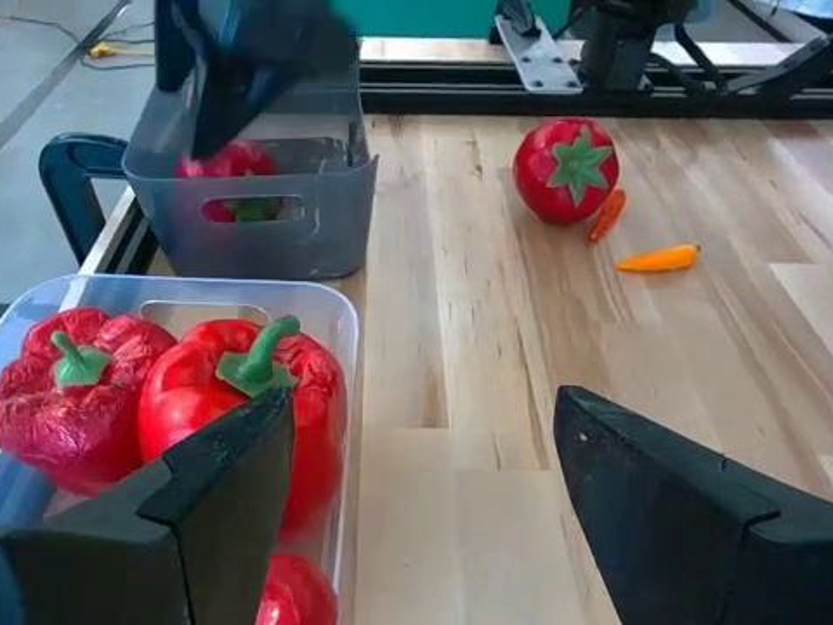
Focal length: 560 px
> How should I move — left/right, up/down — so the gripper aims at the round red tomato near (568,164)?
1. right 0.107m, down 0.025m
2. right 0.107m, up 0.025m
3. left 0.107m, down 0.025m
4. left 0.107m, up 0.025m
2. right 0.107m, up 0.025m
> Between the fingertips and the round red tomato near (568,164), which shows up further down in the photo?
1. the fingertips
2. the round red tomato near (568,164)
1. the fingertips
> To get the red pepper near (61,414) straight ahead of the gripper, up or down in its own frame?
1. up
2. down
2. down
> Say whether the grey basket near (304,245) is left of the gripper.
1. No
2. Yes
2. Yes
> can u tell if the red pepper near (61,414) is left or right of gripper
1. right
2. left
2. left
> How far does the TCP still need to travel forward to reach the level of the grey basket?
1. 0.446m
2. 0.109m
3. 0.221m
3. 0.221m
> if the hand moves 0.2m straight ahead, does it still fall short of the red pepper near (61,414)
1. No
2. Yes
1. No
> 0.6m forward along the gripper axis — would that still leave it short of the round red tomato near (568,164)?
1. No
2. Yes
1. No
